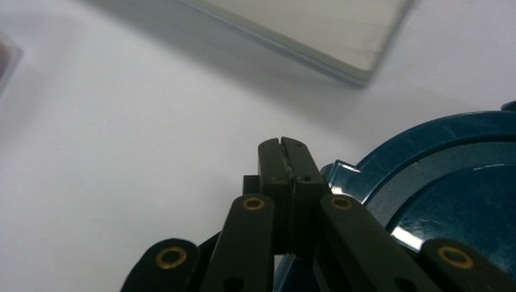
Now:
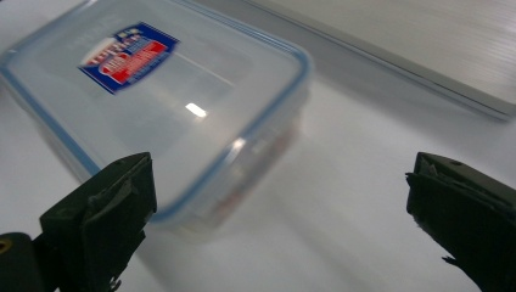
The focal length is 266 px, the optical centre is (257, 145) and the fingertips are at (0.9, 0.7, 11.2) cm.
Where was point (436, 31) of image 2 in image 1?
out of view
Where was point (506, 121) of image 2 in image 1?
[363, 85]
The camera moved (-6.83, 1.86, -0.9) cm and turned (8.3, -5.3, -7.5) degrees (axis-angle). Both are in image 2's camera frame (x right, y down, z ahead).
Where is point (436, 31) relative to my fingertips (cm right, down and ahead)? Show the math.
Same point in image 1: out of view, so can't triangulate
Depth ~ 21.5 cm
Right of the camera ~ 14.6 cm
Down from the camera ~ -9.4 cm
Offset = (right, down, depth) - fingertips = (14.6, -9.4, 21.5) - (0.9, 0.7, 11.2) = (13.7, -10.1, 10.3) cm
Between the fingers? no
